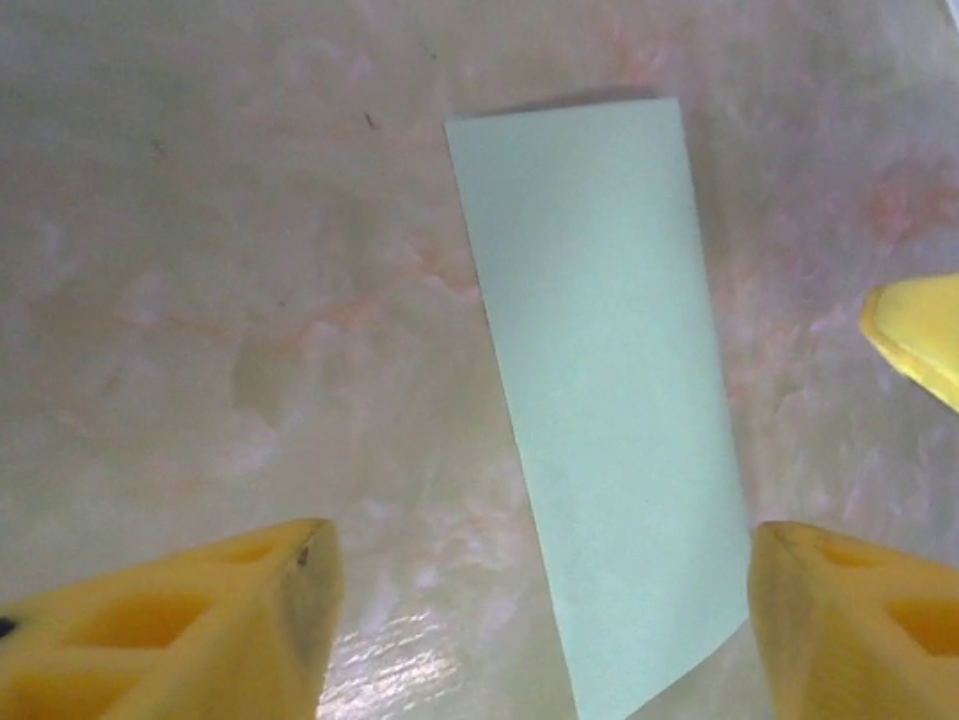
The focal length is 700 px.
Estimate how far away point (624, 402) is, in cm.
24.0
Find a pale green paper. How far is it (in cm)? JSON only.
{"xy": [578, 196], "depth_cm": 23.3}
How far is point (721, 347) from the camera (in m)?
0.279
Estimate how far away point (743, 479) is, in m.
0.282
